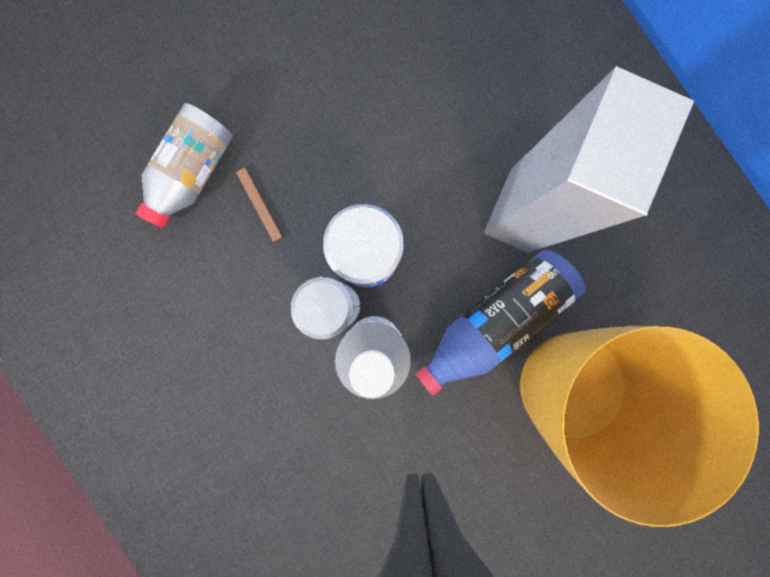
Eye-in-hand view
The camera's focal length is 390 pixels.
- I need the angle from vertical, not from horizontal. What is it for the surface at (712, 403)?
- 6°
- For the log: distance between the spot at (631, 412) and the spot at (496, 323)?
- 204 mm
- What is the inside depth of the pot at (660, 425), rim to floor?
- 143 mm
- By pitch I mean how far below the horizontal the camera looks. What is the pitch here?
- 88°
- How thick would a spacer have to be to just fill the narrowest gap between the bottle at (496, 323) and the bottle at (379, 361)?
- 24 mm
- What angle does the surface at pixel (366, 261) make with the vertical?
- 90°
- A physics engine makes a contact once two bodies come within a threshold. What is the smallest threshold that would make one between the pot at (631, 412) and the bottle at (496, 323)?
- 19 mm
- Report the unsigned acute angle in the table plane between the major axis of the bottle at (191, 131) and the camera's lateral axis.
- 61°
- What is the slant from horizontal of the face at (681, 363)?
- 83°
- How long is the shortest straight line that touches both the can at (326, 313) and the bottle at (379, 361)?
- 4 mm
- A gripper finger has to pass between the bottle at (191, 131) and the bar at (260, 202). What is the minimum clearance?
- 22 mm
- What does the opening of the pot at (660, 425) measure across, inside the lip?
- 161 mm
